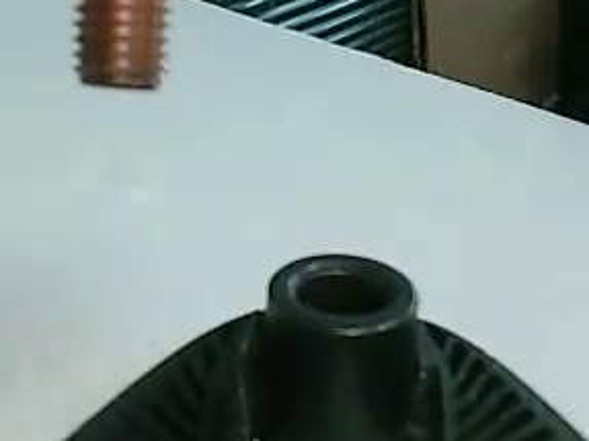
> Estimate how far from the lens the surface at [58, 411] is. [inches] A rough figure will do. Just the number.
12
> Guess how far the surface at [583, 329] is from the lens. [inches] A rough figure will do. Just the number.
13
> In this picture, how far from the camera is the surface at [31, 241]? [inches] A rough figure will do. Just the number.
15
> Can you tell me which is farther away, the surface at [315, 435] or the surface at [477, 232]?
surface at [477, 232]
> What's the camera's distance to the surface at [409, 403]? [inches] A rough figure will do. Just the number.
5
> What's the distance from my viewpoint to the surface at [325, 11]? [inches] A rough figure will do. Just the number.
48
